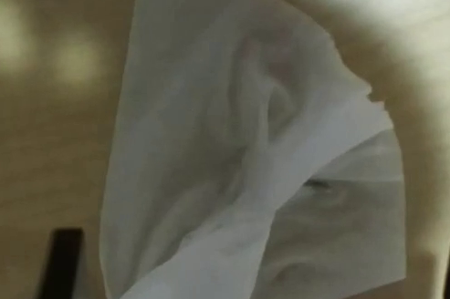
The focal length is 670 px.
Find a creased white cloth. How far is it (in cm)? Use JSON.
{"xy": [253, 211], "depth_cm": 22.1}
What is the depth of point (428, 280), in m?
0.237
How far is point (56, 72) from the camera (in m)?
0.228
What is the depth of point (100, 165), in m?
0.235
